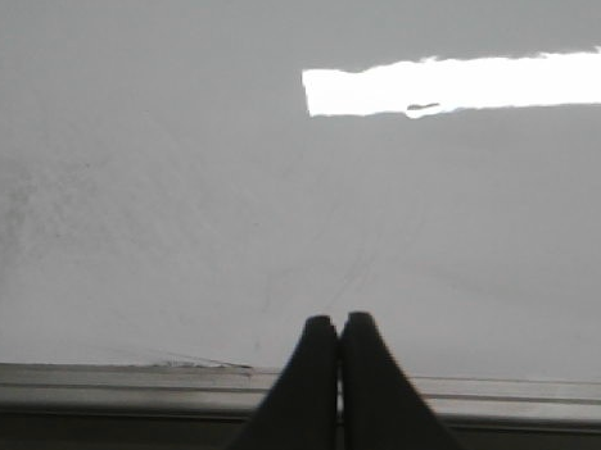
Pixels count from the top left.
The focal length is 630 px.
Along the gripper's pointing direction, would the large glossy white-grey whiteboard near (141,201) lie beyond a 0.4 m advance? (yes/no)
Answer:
no
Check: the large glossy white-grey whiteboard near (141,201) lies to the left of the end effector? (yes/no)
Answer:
yes
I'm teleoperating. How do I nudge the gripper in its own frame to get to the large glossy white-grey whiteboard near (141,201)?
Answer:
left by 0.101 m, down by 0.051 m and forward by 0.209 m
